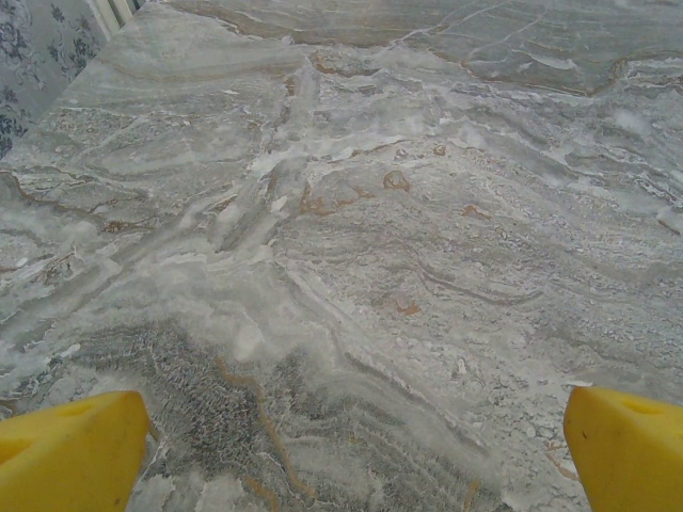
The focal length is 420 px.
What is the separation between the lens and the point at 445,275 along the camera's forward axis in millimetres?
180

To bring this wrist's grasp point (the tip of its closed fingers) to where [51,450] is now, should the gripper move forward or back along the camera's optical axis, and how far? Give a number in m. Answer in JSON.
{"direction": "back", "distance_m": 0.027}

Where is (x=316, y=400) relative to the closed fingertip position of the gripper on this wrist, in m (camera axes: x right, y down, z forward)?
(-0.012, 0.017, 0.058)

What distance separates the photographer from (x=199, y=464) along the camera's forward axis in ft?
0.461

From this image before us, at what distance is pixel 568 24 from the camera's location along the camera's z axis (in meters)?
0.307

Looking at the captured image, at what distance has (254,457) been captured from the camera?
0.462ft

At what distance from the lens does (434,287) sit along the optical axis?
0.177 meters

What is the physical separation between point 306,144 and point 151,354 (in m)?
0.138

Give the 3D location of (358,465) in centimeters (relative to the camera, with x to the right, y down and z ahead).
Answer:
(0.4, 6.9, 13.8)

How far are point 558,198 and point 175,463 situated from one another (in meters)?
0.199

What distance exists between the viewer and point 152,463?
141 mm

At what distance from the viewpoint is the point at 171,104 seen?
27.3 centimetres

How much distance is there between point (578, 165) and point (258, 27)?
10.30 inches

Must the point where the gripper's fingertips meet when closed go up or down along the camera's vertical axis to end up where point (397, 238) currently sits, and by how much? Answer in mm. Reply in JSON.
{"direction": "up", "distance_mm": 43}

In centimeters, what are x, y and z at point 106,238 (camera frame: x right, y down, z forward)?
(-11.9, -0.9, 20.5)

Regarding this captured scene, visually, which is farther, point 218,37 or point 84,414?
point 218,37

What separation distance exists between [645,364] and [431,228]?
0.322 feet

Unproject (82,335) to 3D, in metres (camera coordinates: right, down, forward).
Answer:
(-0.110, 0.033, 0.173)

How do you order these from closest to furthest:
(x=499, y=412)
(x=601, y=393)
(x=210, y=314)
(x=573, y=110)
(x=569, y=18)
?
(x=601, y=393) < (x=499, y=412) < (x=210, y=314) < (x=573, y=110) < (x=569, y=18)

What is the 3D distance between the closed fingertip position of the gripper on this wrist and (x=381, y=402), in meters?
0.060

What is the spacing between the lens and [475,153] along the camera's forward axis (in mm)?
227

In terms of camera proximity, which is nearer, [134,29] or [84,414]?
[84,414]

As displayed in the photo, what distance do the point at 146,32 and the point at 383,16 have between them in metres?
0.194

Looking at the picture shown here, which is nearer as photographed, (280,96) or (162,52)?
(280,96)

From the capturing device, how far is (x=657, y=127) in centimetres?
23.1

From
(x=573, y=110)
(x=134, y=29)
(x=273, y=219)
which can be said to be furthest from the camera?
(x=134, y=29)

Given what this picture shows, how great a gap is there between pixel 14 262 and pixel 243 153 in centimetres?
12.5
